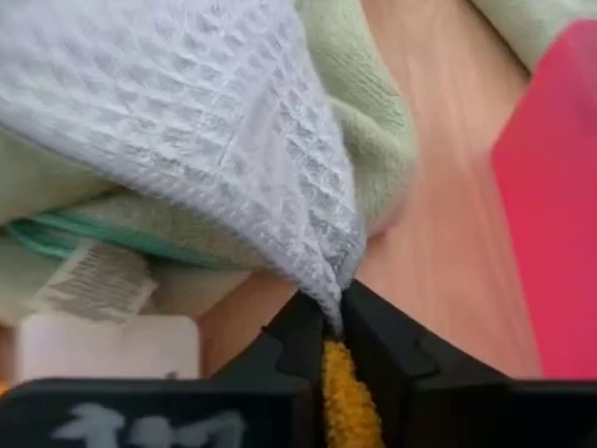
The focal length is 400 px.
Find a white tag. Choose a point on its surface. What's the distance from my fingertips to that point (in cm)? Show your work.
Where the fingertips would meet: at (331, 294), depth ≈ 10.9 cm
White tag: at (97, 290), depth ≈ 11.7 cm
Forward = object depth − fingertip depth = 11.7 − 10.9 = 0.8 cm
Right of the fingertips ≈ -6.7 cm
Down from the fingertips ≈ 0.0 cm
Straight-line distance = √(forward² + right² + down²) = √(0.8² + (-6.7)² + 0.0²) = 6.7 cm
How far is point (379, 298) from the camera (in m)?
0.091
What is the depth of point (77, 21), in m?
0.087
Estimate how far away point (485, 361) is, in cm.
15.5
